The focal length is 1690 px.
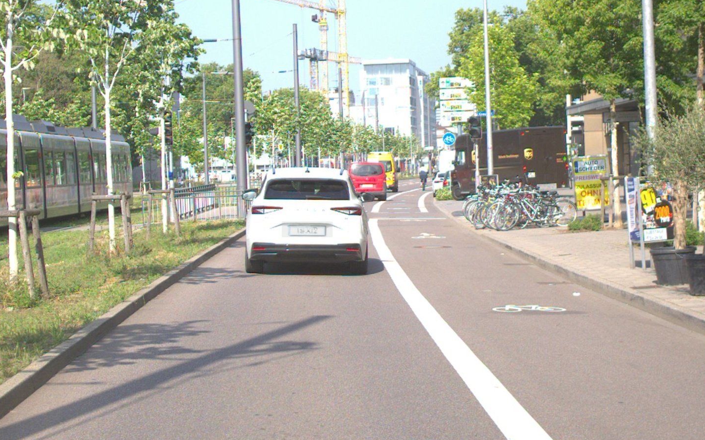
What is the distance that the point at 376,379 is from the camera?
12.6 meters

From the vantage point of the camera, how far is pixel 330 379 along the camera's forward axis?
1252 cm

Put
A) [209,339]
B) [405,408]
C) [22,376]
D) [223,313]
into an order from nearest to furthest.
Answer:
1. [405,408]
2. [22,376]
3. [209,339]
4. [223,313]

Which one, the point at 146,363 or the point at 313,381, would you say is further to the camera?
the point at 146,363

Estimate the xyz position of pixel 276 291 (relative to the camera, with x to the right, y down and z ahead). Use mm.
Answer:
(-977, 917, 21706)

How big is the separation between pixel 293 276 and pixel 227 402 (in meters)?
13.9

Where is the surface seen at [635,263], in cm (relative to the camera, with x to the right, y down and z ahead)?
(421, 64, 2517)

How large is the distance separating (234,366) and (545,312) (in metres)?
6.27

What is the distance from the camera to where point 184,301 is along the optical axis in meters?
19.7

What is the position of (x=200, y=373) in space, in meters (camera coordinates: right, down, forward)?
(-1.15, 1.16, 12.81)

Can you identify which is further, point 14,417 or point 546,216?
point 546,216

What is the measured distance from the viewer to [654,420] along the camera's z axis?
412 inches

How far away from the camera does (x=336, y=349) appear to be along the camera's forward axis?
14.6 metres

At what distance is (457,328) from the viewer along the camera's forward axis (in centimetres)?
1683

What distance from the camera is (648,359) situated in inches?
548

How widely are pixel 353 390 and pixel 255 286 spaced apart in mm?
10996

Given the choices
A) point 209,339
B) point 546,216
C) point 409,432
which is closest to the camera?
point 409,432

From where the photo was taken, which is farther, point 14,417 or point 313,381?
point 313,381

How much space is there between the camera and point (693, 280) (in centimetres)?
1984

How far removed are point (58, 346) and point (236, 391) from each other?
260 centimetres

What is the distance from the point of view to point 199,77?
129ft

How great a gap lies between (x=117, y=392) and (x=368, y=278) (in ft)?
42.0

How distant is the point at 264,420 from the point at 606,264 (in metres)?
15.8
